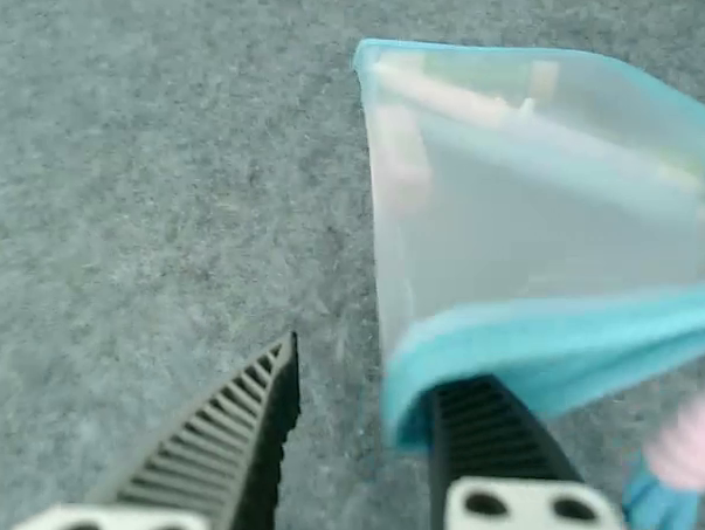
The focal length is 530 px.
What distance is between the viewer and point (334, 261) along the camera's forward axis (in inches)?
8.56

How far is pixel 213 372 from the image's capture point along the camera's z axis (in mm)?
206

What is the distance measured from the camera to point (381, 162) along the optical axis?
208mm

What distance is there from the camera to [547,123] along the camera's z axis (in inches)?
8.09

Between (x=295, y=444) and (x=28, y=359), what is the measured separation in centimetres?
11.4

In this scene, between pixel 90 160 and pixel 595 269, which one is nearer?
pixel 595 269

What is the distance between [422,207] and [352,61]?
10.1 centimetres

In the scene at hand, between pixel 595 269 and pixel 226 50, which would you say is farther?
pixel 226 50

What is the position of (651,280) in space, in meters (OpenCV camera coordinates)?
(0.101, 0.005, 0.178)

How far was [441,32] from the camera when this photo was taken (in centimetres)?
25.5

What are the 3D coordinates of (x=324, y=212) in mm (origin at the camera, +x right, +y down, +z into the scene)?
(-12, -23, 226)

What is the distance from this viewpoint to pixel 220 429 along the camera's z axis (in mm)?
94

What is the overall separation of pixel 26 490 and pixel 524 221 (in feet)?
0.682

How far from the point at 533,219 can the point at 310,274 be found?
0.293 feet

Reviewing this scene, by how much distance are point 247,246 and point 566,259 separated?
12.6cm

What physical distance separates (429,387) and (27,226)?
211 millimetres

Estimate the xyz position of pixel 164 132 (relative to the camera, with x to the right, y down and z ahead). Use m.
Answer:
(-0.088, -0.062, 0.249)

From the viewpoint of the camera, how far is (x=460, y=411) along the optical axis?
98 mm

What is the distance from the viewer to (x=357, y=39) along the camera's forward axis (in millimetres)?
258

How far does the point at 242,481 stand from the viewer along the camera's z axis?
0.082m
